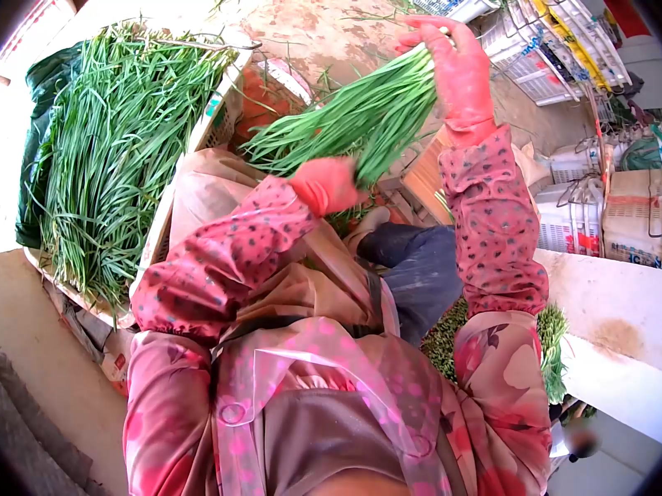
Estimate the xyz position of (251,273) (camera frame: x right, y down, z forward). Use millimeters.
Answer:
(-89, 29, 274)

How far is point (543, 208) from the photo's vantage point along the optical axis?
1092 mm

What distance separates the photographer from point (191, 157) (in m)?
0.35

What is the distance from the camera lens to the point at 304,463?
0.14m

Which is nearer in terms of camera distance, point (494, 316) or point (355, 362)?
point (355, 362)

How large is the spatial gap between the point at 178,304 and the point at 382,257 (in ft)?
1.82

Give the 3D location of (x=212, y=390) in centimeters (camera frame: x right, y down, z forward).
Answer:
(-11.4, 13.7, 19.7)

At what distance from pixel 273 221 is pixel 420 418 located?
24.5 cm

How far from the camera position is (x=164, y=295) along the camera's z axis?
198mm

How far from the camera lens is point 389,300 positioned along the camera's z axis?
0.47 meters

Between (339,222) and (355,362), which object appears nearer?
(355,362)

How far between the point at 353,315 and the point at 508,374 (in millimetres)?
242

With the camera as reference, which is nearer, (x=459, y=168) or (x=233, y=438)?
(x=233, y=438)

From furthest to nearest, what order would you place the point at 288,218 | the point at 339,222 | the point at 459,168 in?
the point at 339,222
the point at 288,218
the point at 459,168

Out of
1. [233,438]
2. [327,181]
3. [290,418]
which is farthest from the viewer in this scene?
[327,181]

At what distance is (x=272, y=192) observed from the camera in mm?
270

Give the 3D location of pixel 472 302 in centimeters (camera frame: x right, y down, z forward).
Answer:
(17.6, 6.8, 27.6)

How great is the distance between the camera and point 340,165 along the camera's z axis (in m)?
0.34

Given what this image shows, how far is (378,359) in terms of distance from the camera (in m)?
0.24

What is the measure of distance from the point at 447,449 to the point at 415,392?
0.07 meters

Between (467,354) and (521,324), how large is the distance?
0.273ft

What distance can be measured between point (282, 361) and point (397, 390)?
0.11m

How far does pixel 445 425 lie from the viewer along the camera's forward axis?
174mm
